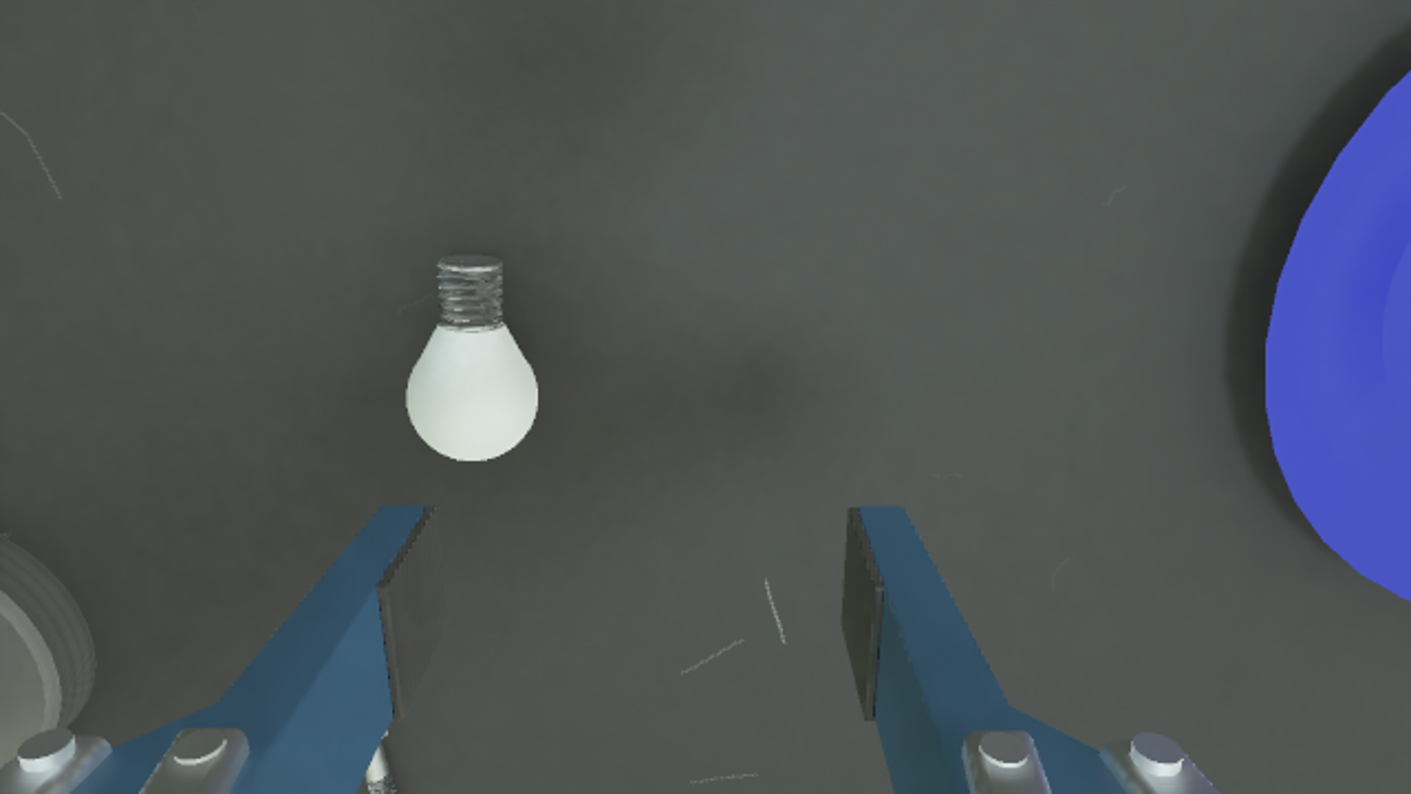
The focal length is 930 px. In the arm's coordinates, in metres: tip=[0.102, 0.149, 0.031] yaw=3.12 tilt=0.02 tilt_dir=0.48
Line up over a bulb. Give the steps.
Bulb: pixel (472, 369)
Spot straight below the gripper: (677, 348)
Gap right in the picture ≈ -0.051 m
Gap up in the picture ≈ 0.003 m
Picture right, in the arm's axes = (cos(yaw), sin(yaw)) = (cos(3.12), sin(3.12)) = (-1.000, 0.022)
Picture up, in the arm's axes = (-sin(yaw), cos(yaw)) = (-0.022, -1.000)
Move = gap right · picture right + gap up · picture up = -0.051 · (-1.000, 0.022) + 0.003 · (-0.022, -1.000) = (0.051, -0.004) m
Goal = tip + move = (0.102, 0.149) + (0.051, -0.004) = (0.153, 0.145) m
Length of the move = √(0.051² + (-0.004)²) = 0.051 m
Lined up before the move (within 0.02 m)? 0.051 ≥ 0.02, so no
